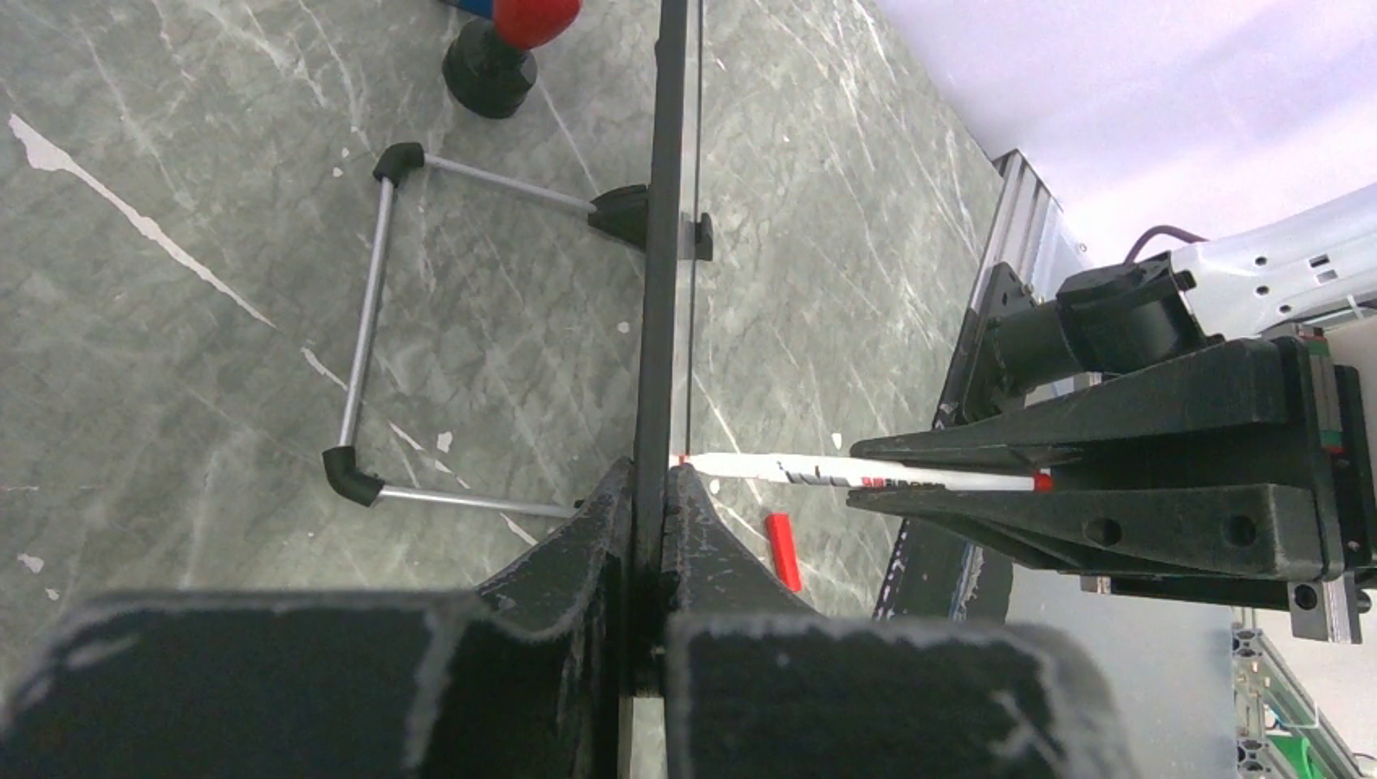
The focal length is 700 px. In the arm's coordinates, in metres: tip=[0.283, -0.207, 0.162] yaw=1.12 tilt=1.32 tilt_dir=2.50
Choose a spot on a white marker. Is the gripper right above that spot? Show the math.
White marker: at (786, 469)
Going straight down, the gripper lands at: (430, 558)
Error right in the picture ≈ 0.082 m
Error up in the picture ≈ 0.024 m
Picture right, in the arm's axes = (cos(yaw), sin(yaw)) = (cos(1.12), sin(1.12)) = (0.436, 0.900)
Picture up, in the arm's axes = (-sin(yaw), cos(yaw)) = (-0.900, 0.436)
Move = error right × picture right + error up × picture up = 0.082 × (0.436, 0.900) + 0.024 × (-0.900, 0.436) = (0.014, 0.084) m
New position = tip + move = (0.283, -0.207) + (0.014, 0.084) = (0.297, -0.123) m
Distance to move = √(0.014² + 0.084²) = 0.085 m
Lined up (within 0.02 m)? 0.085 ≥ 0.02, so no
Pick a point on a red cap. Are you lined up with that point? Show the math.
Red cap: at (518, 31)
Going straight down, the gripper lands at: (430, 558)
Error right in the picture ≈ -0.009 m, after correcting for the viewing angle (in raw pixels, the point is right of the landing spot)
Error up in the picture ≈ 0.217 m
Picture right, in the arm's axes = (cos(yaw), sin(yaw)) = (cos(1.12), sin(1.12)) = (0.436, 0.900)
Picture up, in the arm's axes = (-sin(yaw), cos(yaw)) = (-0.900, 0.436)
Move = error right × picture right + error up × picture up = -0.009 × (0.436, 0.900) + 0.217 × (-0.900, 0.436) = (-0.199, 0.087) m
New position = tip + move = (0.283, -0.207) + (-0.199, 0.087) = (0.084, -0.120) m
Distance to move = √((-0.199)² + 0.087²) = 0.217 m
Lined up (within 0.02 m)? 0.217 ≥ 0.02, so no
